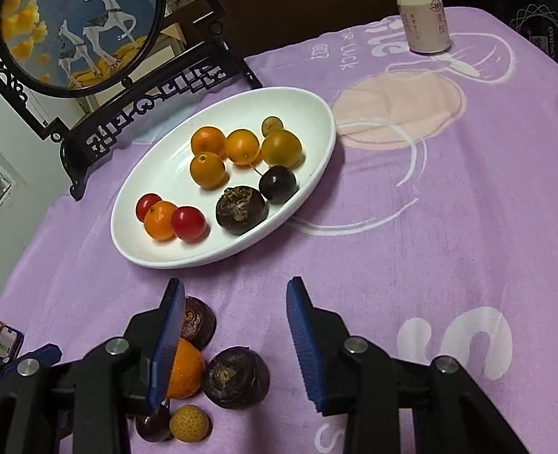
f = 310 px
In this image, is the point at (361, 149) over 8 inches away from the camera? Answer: yes
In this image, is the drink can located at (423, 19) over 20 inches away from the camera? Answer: no
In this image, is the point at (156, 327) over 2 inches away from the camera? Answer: yes
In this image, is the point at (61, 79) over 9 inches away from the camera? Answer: yes
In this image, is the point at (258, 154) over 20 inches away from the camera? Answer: no
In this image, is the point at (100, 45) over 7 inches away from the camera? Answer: yes
